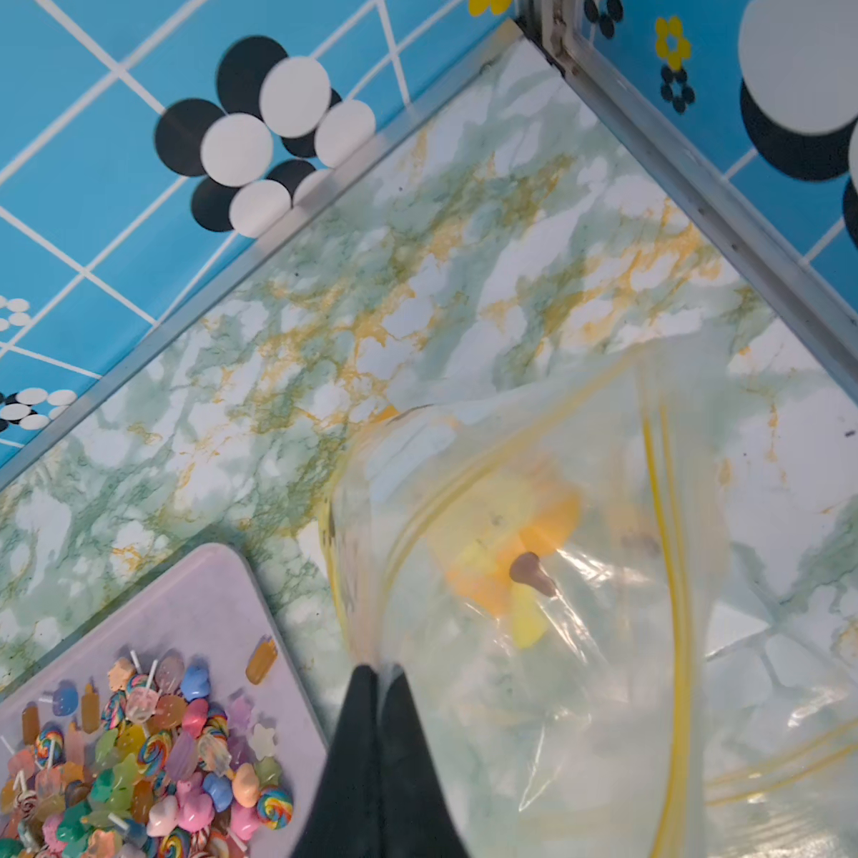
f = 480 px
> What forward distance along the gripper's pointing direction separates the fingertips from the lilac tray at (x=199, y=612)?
Approximately 20.3 cm
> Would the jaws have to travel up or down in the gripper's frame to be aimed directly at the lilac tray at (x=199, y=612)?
Down
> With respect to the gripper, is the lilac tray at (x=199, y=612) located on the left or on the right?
Left
